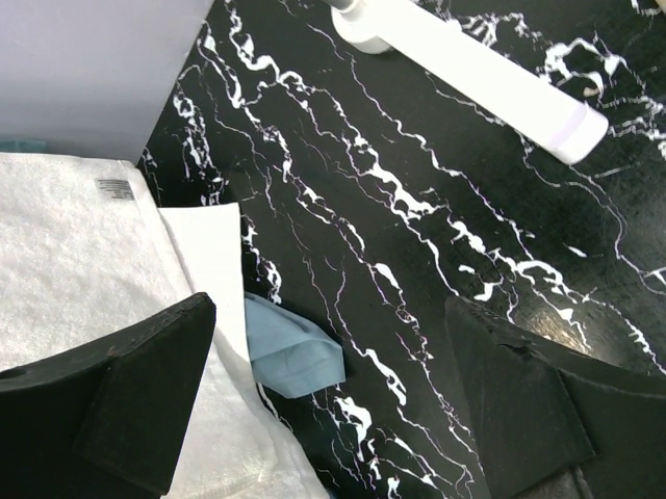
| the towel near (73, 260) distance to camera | 34.3 centimeters. |
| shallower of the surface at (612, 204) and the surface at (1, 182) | The surface at (612, 204). |
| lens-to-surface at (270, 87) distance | 38.2 centimeters. |
